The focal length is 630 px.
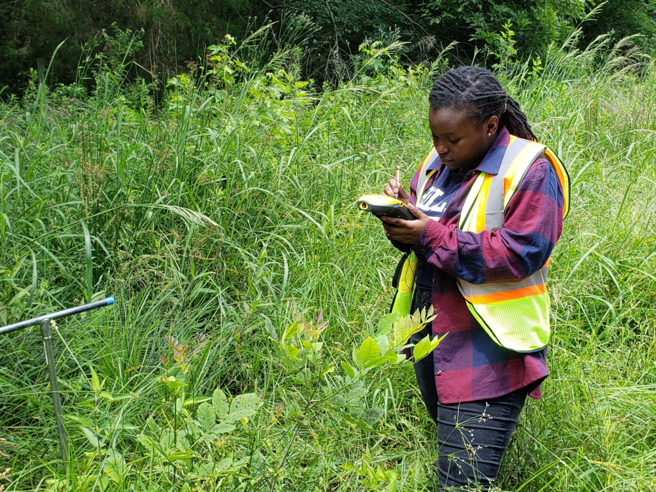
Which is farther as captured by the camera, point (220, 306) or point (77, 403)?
point (220, 306)

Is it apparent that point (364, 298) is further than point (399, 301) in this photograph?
Yes

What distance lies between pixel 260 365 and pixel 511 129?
1.49 m

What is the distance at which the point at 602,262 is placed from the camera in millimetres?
3610

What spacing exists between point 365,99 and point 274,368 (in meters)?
2.62

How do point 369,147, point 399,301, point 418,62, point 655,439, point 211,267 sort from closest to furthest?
point 399,301 < point 655,439 < point 211,267 < point 369,147 < point 418,62

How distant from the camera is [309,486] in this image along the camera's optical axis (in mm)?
2017

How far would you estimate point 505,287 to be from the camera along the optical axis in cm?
183

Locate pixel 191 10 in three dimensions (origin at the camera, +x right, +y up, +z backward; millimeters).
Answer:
(-1664, 2875, -7695)

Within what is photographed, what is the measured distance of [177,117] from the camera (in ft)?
11.6

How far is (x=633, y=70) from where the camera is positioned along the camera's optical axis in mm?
6647

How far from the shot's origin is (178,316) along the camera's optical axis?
2759 mm

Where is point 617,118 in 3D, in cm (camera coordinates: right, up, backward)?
(240, 106, -530)

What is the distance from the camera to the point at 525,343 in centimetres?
182

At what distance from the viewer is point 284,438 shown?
229cm

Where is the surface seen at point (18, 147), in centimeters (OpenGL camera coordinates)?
(-155, 50, -315)

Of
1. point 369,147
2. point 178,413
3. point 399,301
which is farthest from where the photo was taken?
point 369,147

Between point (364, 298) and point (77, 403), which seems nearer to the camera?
point (77, 403)

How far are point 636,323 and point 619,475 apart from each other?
1.45 m

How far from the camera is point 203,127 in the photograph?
11.5ft

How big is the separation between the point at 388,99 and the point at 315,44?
4.19 m

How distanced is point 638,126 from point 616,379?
120 inches

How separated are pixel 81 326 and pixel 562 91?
13.9ft
